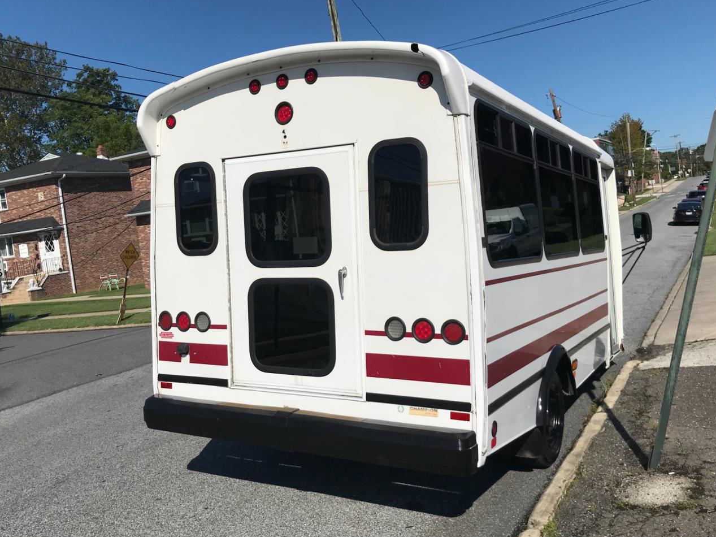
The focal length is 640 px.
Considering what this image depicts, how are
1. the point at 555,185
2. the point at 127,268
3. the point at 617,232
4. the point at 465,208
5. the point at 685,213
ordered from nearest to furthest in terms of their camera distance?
the point at 465,208, the point at 555,185, the point at 617,232, the point at 127,268, the point at 685,213

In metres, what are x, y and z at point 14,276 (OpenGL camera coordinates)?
(-18.74, -0.42, -34.80)

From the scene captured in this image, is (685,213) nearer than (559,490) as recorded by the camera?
No

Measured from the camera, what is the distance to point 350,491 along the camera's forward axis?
4755 mm

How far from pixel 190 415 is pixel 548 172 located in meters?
3.29

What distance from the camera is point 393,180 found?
386 centimetres

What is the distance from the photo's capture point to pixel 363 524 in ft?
13.8

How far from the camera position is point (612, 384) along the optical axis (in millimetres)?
7204

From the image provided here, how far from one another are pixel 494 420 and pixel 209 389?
2.03 meters

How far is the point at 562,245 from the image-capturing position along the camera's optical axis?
5.25 metres

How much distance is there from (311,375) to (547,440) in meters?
1.95

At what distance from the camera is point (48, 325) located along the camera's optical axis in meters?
19.4

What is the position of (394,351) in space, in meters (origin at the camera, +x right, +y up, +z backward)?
(0.22, -0.50, -3.85)

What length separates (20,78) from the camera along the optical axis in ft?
203

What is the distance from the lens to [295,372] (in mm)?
4242

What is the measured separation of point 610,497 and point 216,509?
2747 mm

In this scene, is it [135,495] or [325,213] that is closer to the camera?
[325,213]

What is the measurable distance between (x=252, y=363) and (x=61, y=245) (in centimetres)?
3318

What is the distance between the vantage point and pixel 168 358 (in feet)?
15.5

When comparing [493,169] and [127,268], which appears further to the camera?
[127,268]

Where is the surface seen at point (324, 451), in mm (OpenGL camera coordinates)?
(-209, -1131, -3930)

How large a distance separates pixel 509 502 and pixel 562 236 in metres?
2.19

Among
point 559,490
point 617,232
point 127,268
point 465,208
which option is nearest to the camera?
point 465,208
